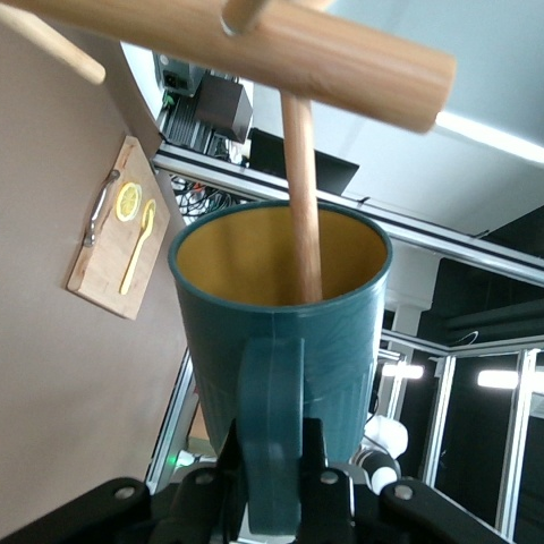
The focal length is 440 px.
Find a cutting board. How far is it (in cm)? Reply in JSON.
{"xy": [102, 263], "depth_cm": 64.2}
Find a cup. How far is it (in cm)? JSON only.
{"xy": [279, 362], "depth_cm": 12.4}
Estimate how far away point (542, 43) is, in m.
2.297
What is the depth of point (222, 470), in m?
0.121
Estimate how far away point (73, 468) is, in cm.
83.1
